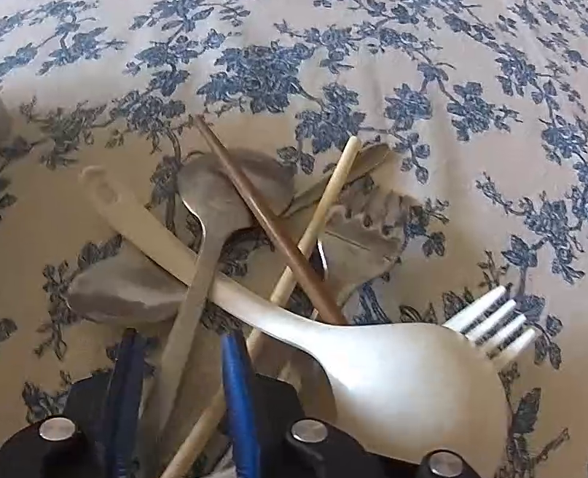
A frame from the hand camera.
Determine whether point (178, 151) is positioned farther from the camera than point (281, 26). No.
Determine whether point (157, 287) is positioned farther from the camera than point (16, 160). No.
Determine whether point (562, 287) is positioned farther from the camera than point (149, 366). Yes.
